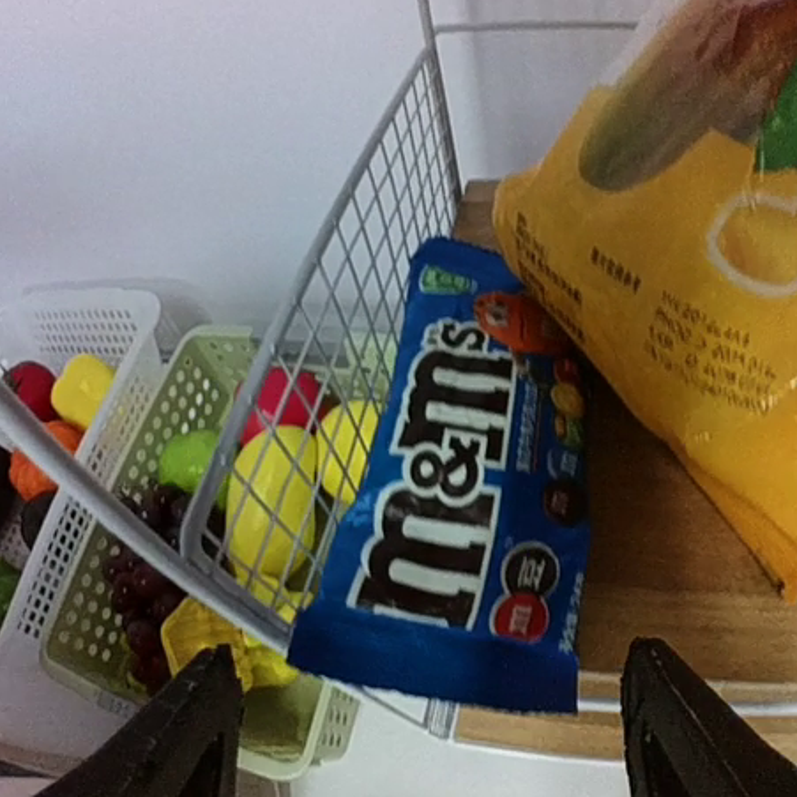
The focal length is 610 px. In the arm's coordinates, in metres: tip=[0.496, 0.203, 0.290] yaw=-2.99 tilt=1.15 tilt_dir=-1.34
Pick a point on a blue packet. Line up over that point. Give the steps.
Blue packet: at (451, 589)
Going straight down, the gripper lands at: (454, 705)
Offset right in the image ≈ 0.001 m
Offset up in the image ≈ 0.026 m
Image right, in the arm's axes = (cos(yaw), sin(yaw)) = (cos(-2.99), sin(-2.99)) = (-0.989, -0.151)
Image up, in the arm's axes = (-sin(yaw), cos(yaw)) = (0.151, -0.989)
Move = offset right * image right + offset up * image up = 0.001 * (-0.989, -0.151) + 0.026 * (0.151, -0.989) = (0.003, -0.026) m
Goal = tip + move = (0.496, 0.203) + (0.003, -0.026) = (0.499, 0.177) m
Distance to move = sqrt(0.003^2 + (-0.026)^2) = 0.026 m
Lined up before moving (within 0.02 m)? 0.026 >= 0.02, so no
